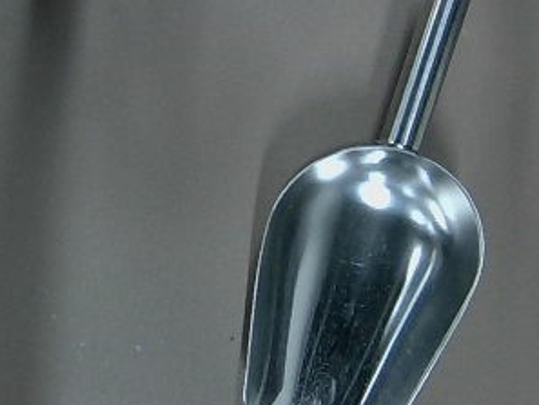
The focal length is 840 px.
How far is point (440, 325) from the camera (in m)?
0.378
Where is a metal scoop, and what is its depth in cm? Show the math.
Location: (369, 309)
Edges: (321, 158), (483, 248)
Apparent size = √((483 - 321)² + (248 - 158)²) = 185 px
Actual size ≈ 8.2 cm
Distance from the camera = focal length · actual size / apparent size = 840 · 8.2 / 185 = 37.2 cm
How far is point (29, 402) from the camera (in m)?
0.401
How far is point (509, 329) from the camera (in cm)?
40.9
